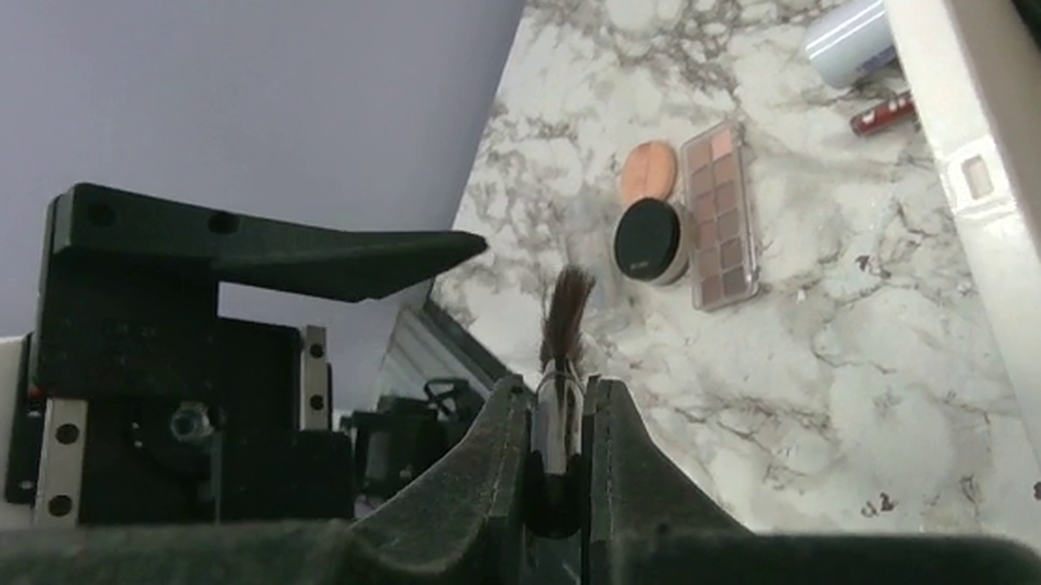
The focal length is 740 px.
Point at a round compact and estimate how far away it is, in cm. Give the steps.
Position in the image: (655, 236)
Endpoints: (643, 281), (663, 201)
Span in the image = √((663 - 643)² + (281 - 201)²) = 82 px
True span ≈ 6.0 cm
Depth = focal length × true span / span in the image = 740 × 6.0 / 82 = 54.1 cm
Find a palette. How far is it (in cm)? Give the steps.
Position in the image: (720, 266)
Endpoints: (711, 129), (727, 304)
Span in the image = √((727 - 711)² + (304 - 129)²) = 176 px
True span ≈ 12.9 cm
Depth = focal length × true span / span in the image = 740 × 12.9 / 176 = 54.2 cm
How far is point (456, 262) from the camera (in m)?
0.25
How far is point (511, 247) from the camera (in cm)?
73.7
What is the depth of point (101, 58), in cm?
64.9
